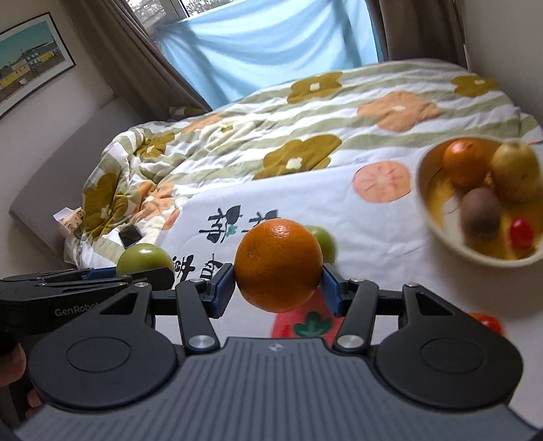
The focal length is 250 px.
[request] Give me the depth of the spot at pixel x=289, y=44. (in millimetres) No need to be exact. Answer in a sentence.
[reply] It's roughly 1298 millimeters from the lens.
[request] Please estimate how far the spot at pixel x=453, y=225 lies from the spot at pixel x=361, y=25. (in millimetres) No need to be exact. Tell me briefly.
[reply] roughly 1471 millimeters
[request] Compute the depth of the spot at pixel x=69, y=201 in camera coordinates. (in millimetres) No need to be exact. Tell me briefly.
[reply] Somewhere near 937 millimeters.
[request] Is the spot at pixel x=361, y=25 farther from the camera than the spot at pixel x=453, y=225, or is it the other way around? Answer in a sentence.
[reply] The spot at pixel x=361, y=25, it's more distant.
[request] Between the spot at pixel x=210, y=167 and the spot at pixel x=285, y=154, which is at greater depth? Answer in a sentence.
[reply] The spot at pixel x=210, y=167 is further away.
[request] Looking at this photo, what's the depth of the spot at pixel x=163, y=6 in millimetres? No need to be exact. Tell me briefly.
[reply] Depth: 1123 millimeters.
